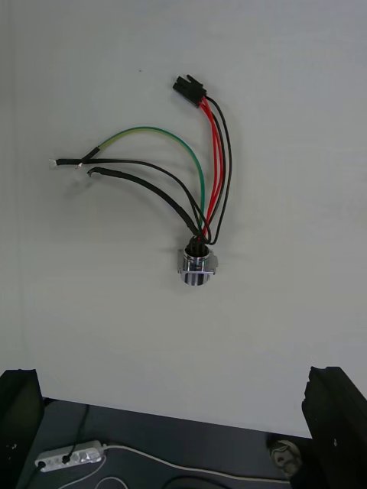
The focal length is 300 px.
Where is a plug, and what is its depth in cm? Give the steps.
Pixel: (187, 88)
Opposite edges: (177, 79), (203, 98)
Size in the image = √((203 - 177)² + (98 - 79)²) = 32 px
Real size ≈ 2.5 cm
Distance from the camera = focal length × real size / size in the image = 300 × 2.5 / 32 = 23.4 cm
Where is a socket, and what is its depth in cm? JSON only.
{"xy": [197, 267], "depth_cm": 24.9}
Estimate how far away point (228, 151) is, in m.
0.25
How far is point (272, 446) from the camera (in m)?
0.31
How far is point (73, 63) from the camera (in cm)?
24.6
